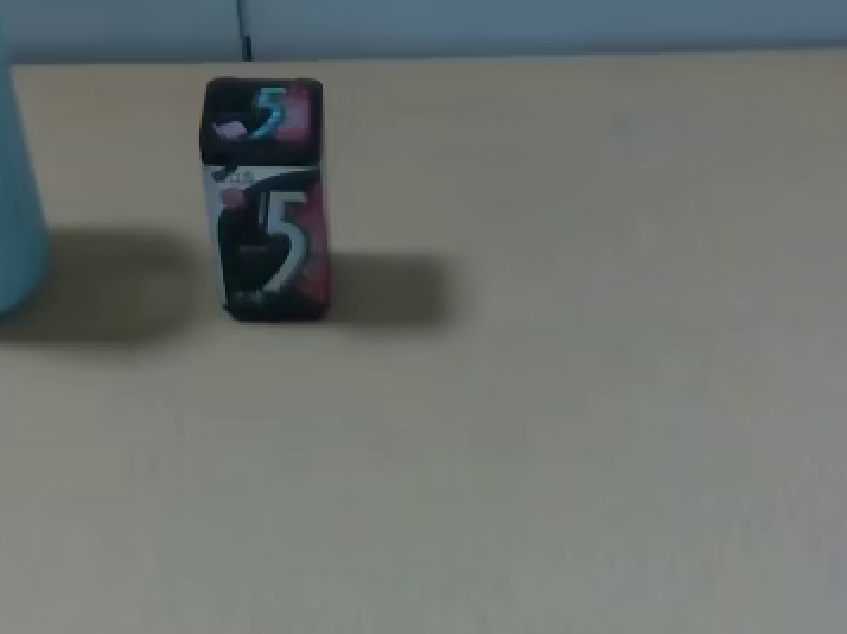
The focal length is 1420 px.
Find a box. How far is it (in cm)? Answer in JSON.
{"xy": [264, 198], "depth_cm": 50.6}
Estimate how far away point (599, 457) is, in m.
0.504
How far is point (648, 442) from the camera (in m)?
0.508
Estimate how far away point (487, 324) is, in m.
0.549
